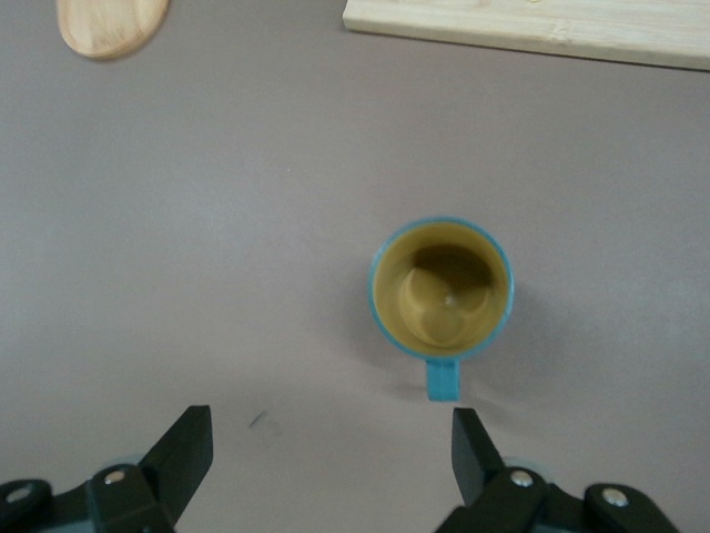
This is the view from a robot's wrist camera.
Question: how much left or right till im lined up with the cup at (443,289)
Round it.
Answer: right 0.07 meters

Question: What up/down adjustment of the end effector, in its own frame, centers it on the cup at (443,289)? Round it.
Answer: up 0.03 meters

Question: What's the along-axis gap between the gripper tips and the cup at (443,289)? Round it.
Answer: 0.17 meters

